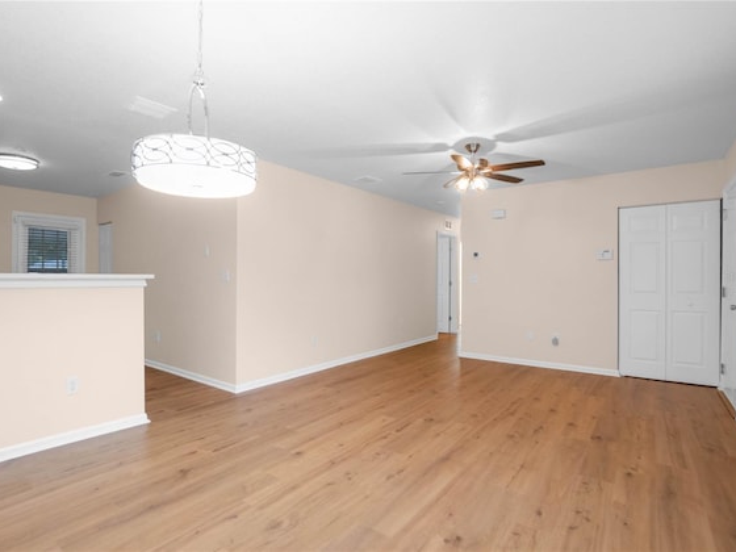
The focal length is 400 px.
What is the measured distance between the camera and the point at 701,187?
4.50m

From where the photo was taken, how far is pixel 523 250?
554 cm

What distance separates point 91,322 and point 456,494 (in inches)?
112

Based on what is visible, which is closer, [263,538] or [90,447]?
[263,538]

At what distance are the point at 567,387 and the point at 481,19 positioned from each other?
384 cm

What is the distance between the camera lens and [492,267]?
18.9 feet

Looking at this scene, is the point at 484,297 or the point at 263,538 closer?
the point at 263,538

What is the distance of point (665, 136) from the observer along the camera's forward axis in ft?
11.9

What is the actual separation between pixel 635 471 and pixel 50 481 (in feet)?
11.6

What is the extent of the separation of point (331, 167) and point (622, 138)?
113 inches

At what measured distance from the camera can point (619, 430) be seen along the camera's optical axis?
3209mm

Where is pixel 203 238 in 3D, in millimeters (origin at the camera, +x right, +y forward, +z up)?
(-1889, 4432, 428)

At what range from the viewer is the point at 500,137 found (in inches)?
142

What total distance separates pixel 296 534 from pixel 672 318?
4.80 m

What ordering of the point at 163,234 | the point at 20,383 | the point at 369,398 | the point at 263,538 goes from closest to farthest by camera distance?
the point at 263,538, the point at 20,383, the point at 369,398, the point at 163,234

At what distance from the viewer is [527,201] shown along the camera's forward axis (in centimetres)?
549

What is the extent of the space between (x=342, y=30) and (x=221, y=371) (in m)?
3.47

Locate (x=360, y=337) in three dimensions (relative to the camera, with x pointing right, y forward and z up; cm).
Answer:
(-11, 576, -89)

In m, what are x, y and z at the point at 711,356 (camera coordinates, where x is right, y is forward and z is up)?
(3.73, 4.47, -0.88)

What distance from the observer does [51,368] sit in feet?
8.96

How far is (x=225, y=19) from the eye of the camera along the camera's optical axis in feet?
6.37

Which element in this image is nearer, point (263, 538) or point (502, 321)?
point (263, 538)

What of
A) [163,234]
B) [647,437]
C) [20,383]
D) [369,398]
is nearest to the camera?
[20,383]
